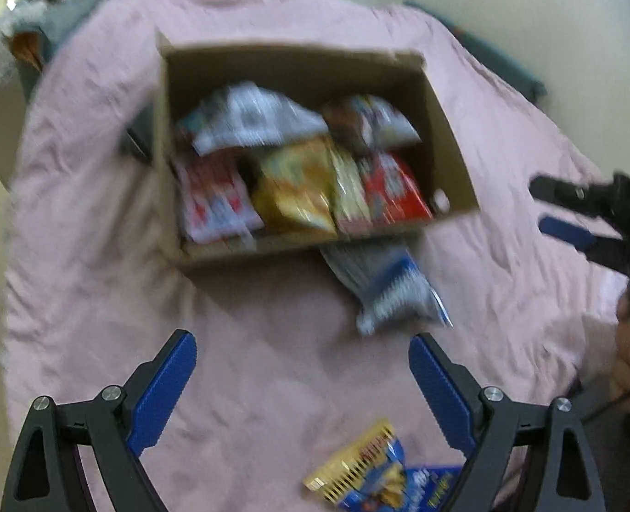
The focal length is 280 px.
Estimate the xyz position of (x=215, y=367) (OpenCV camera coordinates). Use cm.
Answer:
(-7.5, 8.5, 19.3)

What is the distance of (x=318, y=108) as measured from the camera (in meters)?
0.314

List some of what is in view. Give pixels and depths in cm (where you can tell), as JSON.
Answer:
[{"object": "blue-and-yellow packet", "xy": [387, 481]}, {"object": "open cardboard box", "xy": [452, 146], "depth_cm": 25.8}, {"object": "white-and-blue packet", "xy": [392, 284], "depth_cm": 22.1}]

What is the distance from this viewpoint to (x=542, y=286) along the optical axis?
12.68 inches

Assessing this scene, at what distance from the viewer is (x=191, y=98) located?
236 millimetres

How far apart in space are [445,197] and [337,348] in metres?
0.204

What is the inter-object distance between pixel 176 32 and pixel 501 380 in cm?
85.2

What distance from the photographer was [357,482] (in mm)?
146

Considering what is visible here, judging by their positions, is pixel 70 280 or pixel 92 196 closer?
pixel 70 280

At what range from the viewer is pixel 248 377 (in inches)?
7.75

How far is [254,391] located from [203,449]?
6.2 cm

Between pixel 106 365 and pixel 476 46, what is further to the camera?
pixel 476 46

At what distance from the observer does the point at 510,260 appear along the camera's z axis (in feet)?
1.086

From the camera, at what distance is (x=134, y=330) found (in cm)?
18.4

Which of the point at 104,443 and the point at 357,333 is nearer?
the point at 104,443

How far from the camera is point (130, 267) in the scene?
0.213 metres

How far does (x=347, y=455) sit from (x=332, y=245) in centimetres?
16.6

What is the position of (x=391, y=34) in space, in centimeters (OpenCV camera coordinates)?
(28.6, -78.7, 75.3)
